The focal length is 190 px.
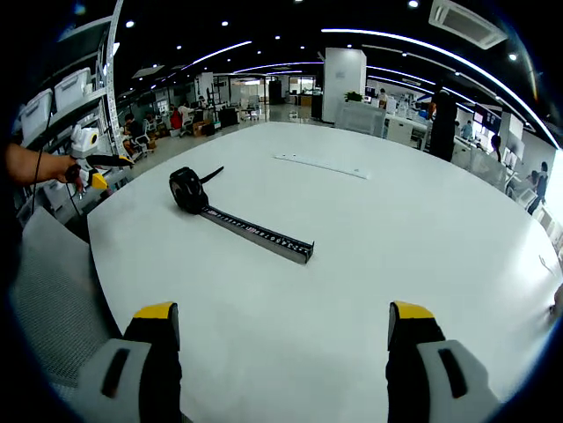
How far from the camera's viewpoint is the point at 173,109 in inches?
165.31

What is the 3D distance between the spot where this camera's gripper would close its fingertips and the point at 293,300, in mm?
93

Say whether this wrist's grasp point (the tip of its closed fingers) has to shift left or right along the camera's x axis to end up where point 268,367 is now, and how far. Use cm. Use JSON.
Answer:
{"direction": "left", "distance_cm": 2.0}

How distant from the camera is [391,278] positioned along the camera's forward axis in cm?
22.5

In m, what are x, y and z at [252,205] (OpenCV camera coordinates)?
(-0.062, -0.026, 0.366)

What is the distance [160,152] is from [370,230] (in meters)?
4.516

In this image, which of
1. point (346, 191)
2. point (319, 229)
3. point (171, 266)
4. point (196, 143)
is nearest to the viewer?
point (171, 266)

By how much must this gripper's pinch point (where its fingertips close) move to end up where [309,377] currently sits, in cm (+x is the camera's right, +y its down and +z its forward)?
(2.1, 9.7, 1.0)

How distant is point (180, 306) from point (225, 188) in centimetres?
29.6

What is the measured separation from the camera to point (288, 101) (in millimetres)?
5460

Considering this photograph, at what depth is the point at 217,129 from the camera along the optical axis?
4.388 m

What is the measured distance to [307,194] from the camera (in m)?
0.397

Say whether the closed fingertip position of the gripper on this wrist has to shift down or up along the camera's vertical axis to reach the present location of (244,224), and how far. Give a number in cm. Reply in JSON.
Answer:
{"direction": "up", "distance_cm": 5.3}

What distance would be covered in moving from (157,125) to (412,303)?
6.740 metres

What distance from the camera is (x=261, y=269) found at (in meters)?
0.248

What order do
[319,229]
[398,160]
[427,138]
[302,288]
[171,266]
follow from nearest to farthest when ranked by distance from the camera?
[302,288], [171,266], [319,229], [398,160], [427,138]

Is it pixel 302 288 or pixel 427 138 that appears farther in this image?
pixel 427 138

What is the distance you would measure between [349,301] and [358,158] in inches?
20.55

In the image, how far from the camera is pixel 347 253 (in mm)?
267

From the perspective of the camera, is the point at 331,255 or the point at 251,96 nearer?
the point at 331,255

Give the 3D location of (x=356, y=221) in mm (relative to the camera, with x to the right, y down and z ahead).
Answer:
(132, 5, 323)

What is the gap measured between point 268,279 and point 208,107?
5.716m

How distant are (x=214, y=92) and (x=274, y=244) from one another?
6465mm

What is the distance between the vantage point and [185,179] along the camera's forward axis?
315 mm

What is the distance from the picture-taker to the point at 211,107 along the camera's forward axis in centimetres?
438.0

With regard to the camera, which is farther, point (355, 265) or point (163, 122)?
point (163, 122)

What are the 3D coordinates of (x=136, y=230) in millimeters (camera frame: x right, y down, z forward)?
(-321, 25, 312)
